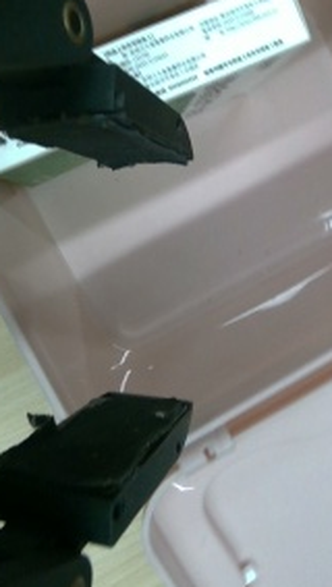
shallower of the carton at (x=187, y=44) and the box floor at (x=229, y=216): the carton
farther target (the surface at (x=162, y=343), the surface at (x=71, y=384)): the surface at (x=162, y=343)
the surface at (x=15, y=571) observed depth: 2.4 in
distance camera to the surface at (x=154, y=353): 11.1 in
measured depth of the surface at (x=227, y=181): 10.7 in
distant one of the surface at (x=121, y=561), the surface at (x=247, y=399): the surface at (x=121, y=561)
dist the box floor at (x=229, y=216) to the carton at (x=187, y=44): 4.9 in
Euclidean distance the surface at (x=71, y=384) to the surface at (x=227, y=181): 6.3 in
